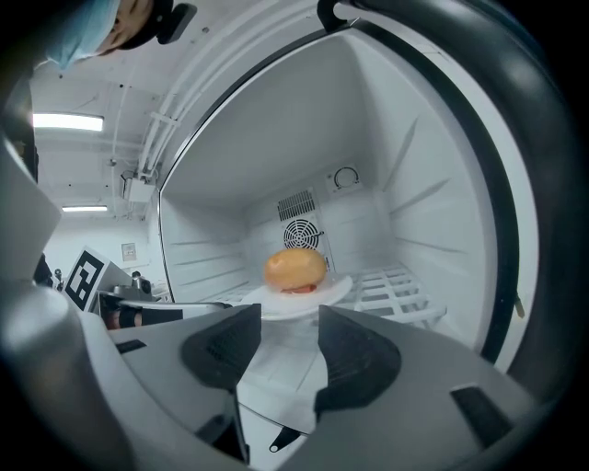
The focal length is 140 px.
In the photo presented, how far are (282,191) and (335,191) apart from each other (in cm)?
12.1

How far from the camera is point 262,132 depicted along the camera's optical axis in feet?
0.51

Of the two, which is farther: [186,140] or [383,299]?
[186,140]

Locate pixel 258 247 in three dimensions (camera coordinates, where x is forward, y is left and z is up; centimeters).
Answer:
(36.2, 8.6, -3.1)

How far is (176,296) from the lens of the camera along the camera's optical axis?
0.662ft

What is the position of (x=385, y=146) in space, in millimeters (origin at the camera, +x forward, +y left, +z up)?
(117, -101, 96)

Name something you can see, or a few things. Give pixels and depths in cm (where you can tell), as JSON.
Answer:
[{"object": "food", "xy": [296, 269]}, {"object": "round fan grille", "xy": [302, 235], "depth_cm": 29.2}]

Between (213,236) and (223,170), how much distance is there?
0.522ft

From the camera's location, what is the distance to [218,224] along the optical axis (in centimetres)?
32.2

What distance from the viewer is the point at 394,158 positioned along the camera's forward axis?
108 millimetres

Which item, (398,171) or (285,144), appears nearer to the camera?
(398,171)

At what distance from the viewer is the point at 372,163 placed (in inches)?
7.46

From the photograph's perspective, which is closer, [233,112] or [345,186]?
[233,112]

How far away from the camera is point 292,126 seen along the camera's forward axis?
15.4cm

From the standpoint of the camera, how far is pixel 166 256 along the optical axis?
205 millimetres

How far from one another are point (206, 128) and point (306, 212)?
22.6cm

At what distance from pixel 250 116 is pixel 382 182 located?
0.20 meters

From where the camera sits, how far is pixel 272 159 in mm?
217
